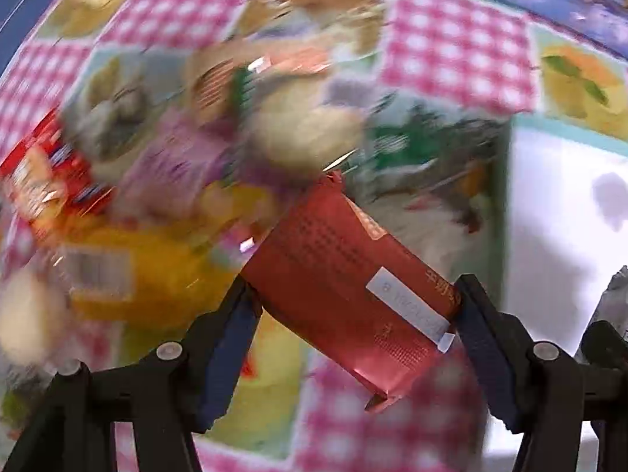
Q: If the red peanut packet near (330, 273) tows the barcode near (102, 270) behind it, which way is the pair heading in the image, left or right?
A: Right.
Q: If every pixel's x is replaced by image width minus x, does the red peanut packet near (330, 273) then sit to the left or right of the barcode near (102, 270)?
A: Left.
